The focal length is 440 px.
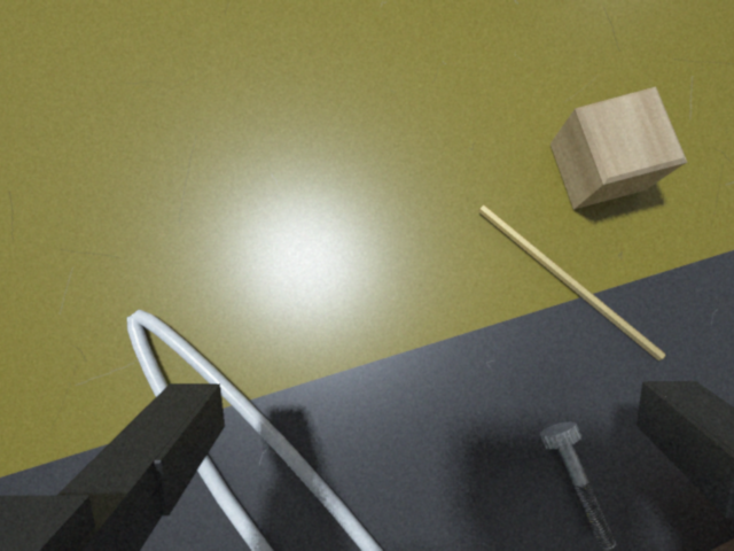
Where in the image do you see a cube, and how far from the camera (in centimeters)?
(616, 148), 13.5 centimeters

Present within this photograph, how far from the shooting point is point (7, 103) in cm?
18.7

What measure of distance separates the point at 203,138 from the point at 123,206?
41mm

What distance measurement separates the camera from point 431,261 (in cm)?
16.1

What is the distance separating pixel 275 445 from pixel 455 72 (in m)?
0.155

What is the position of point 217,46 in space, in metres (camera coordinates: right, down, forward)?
(-0.062, -0.095, 0.183)

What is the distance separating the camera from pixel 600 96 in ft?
0.545

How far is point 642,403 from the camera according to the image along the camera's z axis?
0.105m

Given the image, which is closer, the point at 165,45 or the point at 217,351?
the point at 217,351

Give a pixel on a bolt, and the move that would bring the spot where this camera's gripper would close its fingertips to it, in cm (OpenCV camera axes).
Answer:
(564, 442), offset (4.6, 2.0, 2.5)

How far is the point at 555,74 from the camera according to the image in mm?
169

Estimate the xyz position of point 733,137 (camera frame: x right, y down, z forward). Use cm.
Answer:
(13.6, -5.1, 15.9)

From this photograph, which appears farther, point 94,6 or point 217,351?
point 94,6

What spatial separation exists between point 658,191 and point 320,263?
12.8 cm

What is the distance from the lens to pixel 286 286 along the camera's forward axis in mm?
163

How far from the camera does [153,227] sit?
0.172m

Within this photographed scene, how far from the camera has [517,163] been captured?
0.164 m

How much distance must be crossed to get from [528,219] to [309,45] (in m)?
0.113
